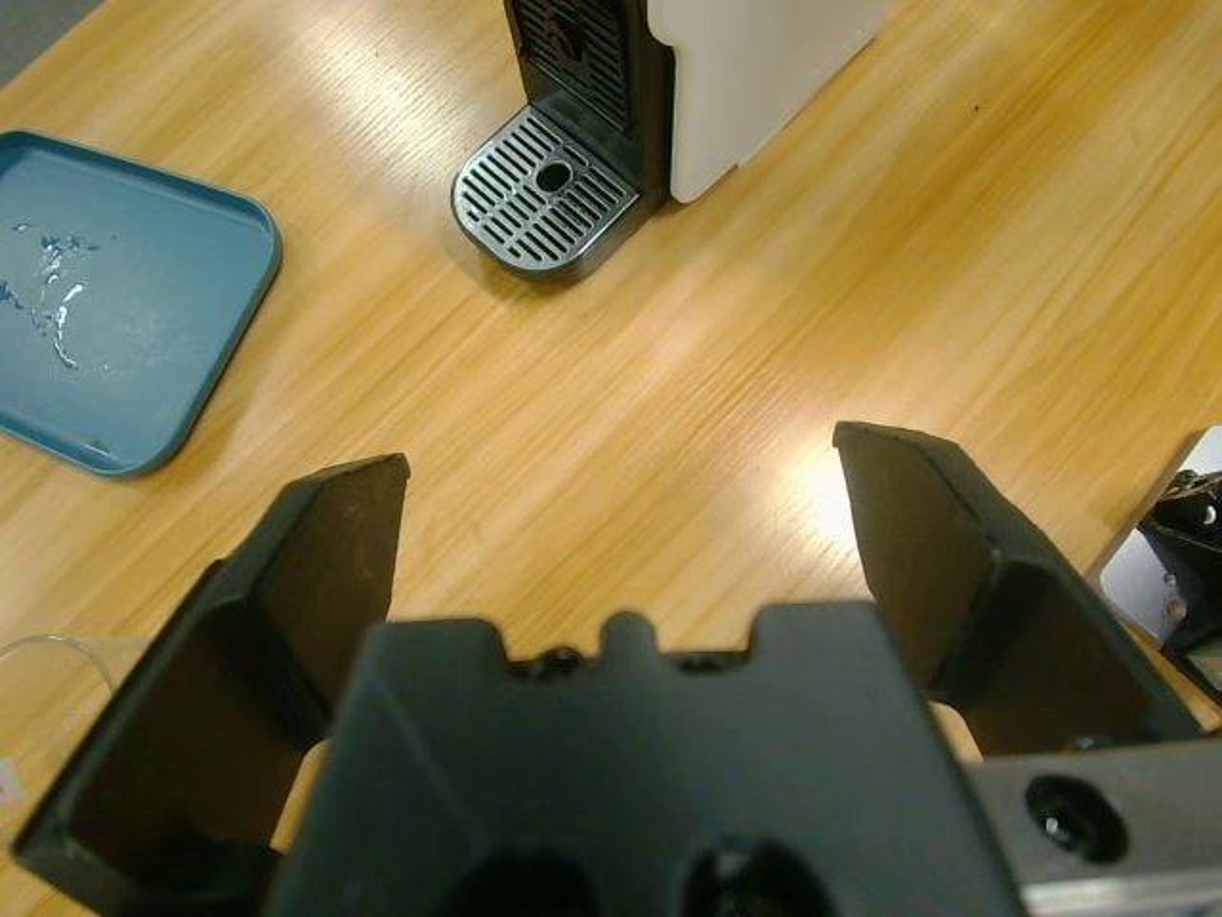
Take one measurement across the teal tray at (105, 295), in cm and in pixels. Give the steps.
Actual size ≈ 17.6 cm
Edges: (60, 456), (150, 166)
Size in the image = √((150 - 60)² + (456 - 166)²) = 304 px
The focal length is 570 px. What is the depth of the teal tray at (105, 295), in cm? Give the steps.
Distance from the camera = focal length · actual size / size in the image = 570 · 17.6 / 304 = 33.0 cm
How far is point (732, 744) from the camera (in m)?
0.047
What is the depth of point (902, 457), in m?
0.098
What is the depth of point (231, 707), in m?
0.072
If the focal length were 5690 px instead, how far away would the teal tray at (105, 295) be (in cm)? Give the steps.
Distance from the camera = focal length · actual size / size in the image = 5690 · 17.6 / 304 = 329.4 cm
